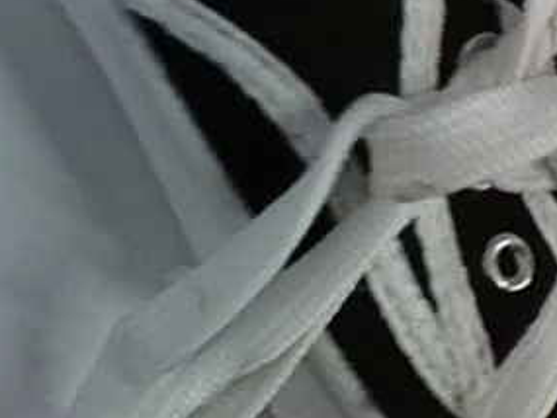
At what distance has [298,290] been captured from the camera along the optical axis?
0.304 ft

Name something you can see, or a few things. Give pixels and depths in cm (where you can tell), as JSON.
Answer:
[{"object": "doubled lace strand", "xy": [288, 290]}, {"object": "knot", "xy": [415, 143], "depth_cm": 8.9}]

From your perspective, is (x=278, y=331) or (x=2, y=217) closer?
(x=278, y=331)

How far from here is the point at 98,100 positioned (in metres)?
0.120

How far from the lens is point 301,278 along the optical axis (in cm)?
9.3

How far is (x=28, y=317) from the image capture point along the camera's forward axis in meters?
0.115

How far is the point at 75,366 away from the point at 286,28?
7.1cm

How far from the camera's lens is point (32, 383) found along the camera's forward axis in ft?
0.377

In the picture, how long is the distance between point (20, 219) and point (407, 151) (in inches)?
2.77

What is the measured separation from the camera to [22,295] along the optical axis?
0.115 meters

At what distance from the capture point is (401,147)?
0.292ft

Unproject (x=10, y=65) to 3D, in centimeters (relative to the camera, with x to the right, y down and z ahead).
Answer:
(-5.0, -2.7, 11.6)

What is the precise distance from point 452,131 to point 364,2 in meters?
0.023

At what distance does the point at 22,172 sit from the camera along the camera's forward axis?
116 mm

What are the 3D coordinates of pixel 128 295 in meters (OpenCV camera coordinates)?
(-0.027, 0.016, 0.120)
